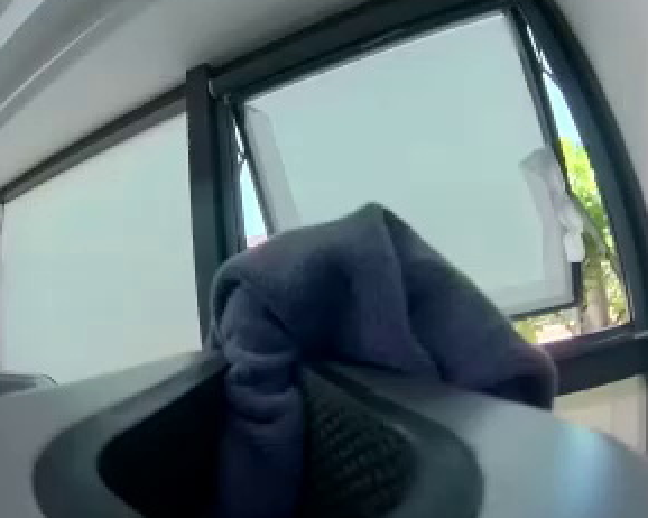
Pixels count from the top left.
Can you tell how far the cloth at pixel (384, 301) is from the camera?
Answer:
It's 3.5 inches away.
Between the point at (572, 57) and the point at (30, 68), which is nearer the lens?
Answer:
The point at (572, 57), by the look of it.
How far would I have to move to get from the point at (281, 265) to the cloth at pixel (384, 301) in a straight line?
Answer:
Roughly 1.2 inches in a straight line.
Of the point at (575, 250) and the point at (75, 330), which one is farther from the camera?
Answer:
It's the point at (75, 330).
Along the camera's optical axis, how much farther is the point at (575, 241) than the point at (281, 265)?
Answer:
Roughly 23.7 inches farther from the camera.
Would you say the point at (328, 119) lies more than 80 inches from where the camera is? True or false?
Answer:
False
